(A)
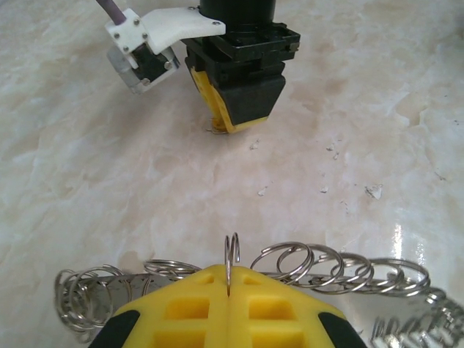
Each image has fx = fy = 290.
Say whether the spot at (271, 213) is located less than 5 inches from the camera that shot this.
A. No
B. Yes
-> A
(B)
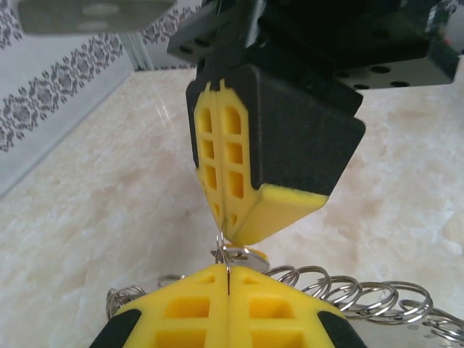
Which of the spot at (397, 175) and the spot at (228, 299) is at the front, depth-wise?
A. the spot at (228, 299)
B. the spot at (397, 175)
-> A
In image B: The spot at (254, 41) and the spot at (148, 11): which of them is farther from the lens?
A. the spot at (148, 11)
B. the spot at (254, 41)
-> A
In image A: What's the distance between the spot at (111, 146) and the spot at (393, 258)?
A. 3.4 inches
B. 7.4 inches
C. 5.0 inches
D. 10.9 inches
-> D
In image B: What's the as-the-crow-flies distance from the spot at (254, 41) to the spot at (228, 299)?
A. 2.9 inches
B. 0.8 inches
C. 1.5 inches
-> A
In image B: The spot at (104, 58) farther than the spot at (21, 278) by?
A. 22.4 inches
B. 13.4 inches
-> B
